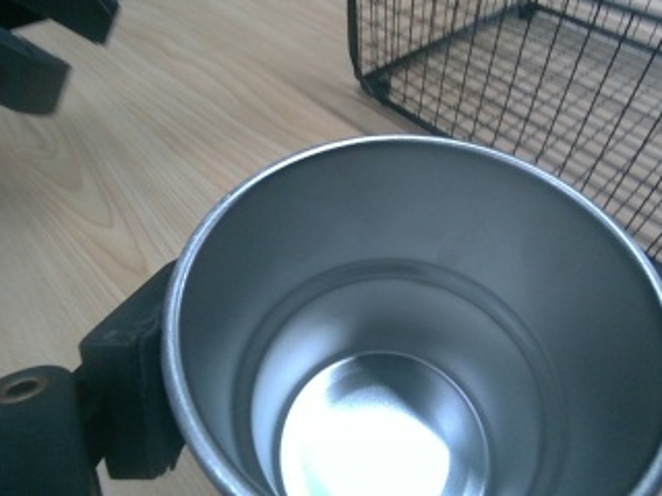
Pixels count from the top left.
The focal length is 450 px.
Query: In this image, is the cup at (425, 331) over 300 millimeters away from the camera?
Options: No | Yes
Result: No
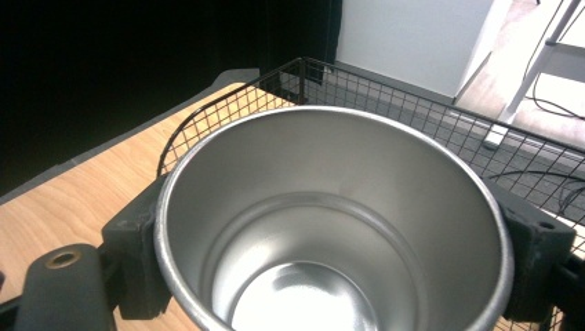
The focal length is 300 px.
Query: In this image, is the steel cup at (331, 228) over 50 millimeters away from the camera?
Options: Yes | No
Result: Yes
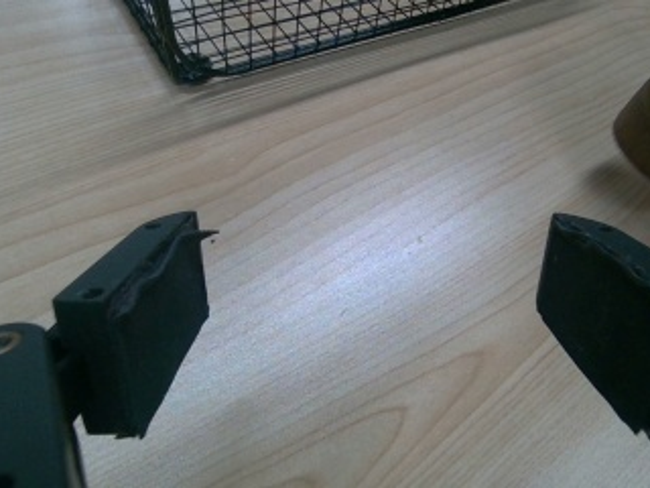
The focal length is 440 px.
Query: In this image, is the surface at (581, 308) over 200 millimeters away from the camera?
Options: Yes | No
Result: No
